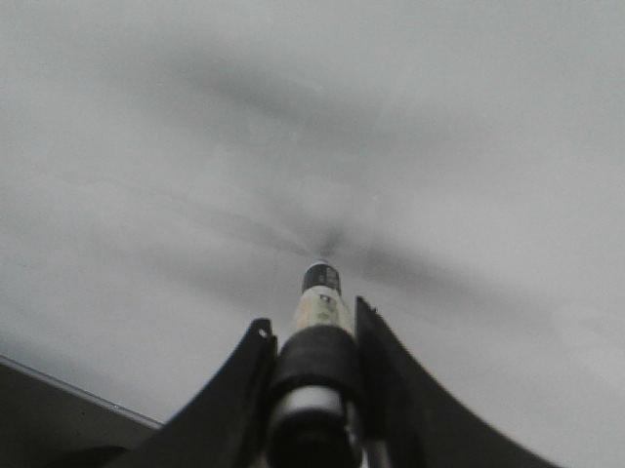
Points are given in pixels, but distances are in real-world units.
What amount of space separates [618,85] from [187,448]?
0.489 ft

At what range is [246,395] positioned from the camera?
0.259ft

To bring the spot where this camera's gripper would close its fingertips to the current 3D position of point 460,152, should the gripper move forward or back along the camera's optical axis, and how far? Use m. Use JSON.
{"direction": "forward", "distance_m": 0.056}

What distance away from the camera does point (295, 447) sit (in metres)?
0.065

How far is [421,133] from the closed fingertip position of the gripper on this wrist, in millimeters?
92

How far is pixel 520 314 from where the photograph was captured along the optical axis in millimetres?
212

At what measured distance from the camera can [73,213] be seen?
263 mm

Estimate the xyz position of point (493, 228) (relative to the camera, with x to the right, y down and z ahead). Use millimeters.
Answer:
(72, 2, 188)

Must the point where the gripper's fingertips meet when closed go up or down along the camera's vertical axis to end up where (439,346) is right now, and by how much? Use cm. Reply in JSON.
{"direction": "down", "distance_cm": 3.1}

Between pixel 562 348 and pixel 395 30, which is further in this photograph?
pixel 562 348

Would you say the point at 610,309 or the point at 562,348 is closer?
the point at 610,309

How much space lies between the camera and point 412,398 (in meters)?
0.076

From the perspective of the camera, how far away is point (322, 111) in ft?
0.582

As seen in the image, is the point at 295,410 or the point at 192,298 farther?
the point at 192,298

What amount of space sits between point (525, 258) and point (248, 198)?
11.9 centimetres

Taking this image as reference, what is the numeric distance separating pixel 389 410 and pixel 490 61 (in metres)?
0.117

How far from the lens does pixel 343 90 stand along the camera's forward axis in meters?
0.170

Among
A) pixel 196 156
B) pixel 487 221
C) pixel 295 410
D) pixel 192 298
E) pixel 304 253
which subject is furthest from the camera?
pixel 192 298

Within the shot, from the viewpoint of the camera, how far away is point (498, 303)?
21.2 centimetres

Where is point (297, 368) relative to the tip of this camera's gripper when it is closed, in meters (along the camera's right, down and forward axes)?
(-0.005, -0.005, -0.029)

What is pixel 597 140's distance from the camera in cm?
15.5

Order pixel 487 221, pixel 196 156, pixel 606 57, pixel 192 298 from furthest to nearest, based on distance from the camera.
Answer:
1. pixel 192 298
2. pixel 196 156
3. pixel 487 221
4. pixel 606 57

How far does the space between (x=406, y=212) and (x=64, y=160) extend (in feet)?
0.547

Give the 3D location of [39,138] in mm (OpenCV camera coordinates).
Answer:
(-129, -40, 233)

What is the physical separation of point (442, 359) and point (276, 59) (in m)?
0.171

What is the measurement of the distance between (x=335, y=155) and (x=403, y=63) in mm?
44

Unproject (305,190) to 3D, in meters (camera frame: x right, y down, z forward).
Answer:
(-0.002, -0.014, 0.203)
